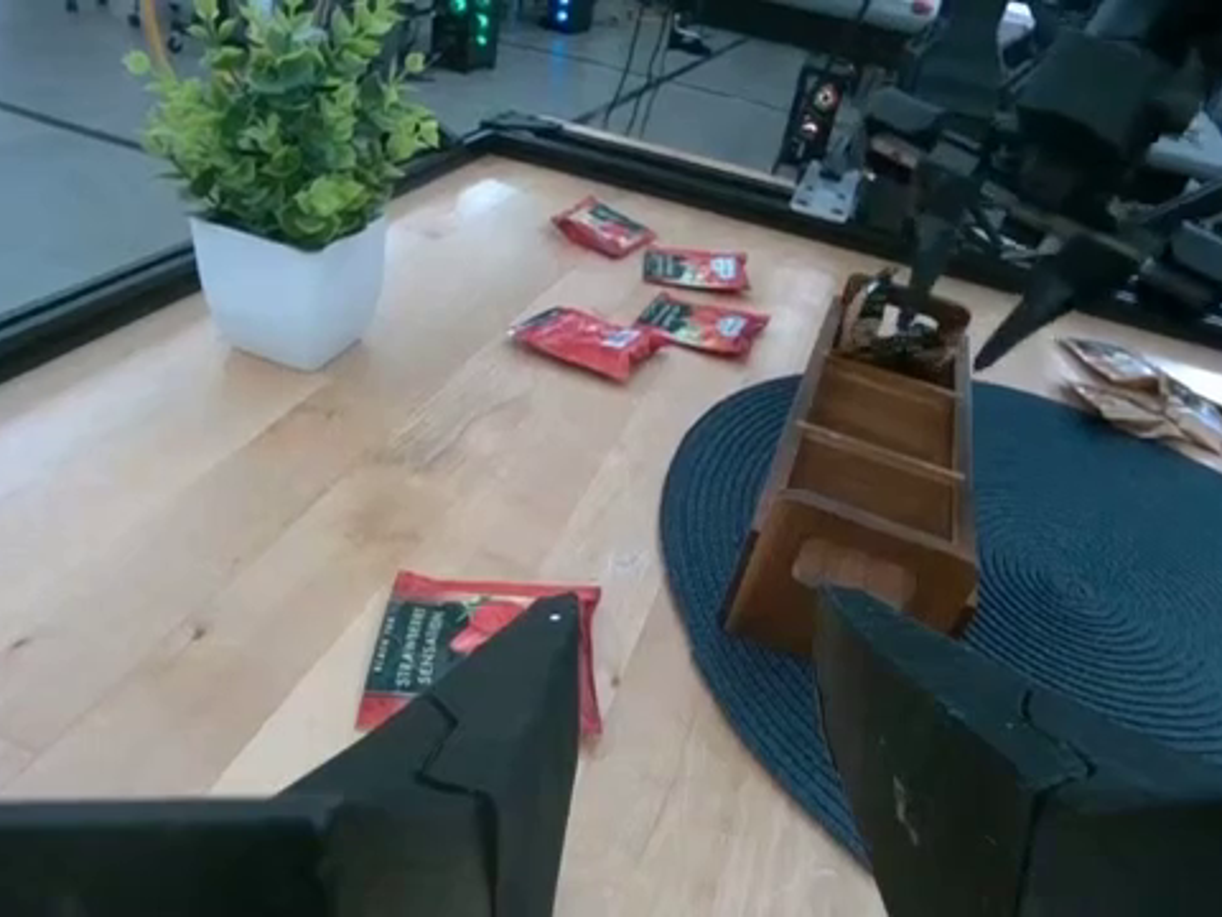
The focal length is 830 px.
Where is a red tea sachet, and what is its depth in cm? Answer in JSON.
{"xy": [719, 329], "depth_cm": 51.9}
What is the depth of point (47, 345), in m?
0.384
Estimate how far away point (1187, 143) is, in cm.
110.0
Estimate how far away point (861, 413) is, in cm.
37.2
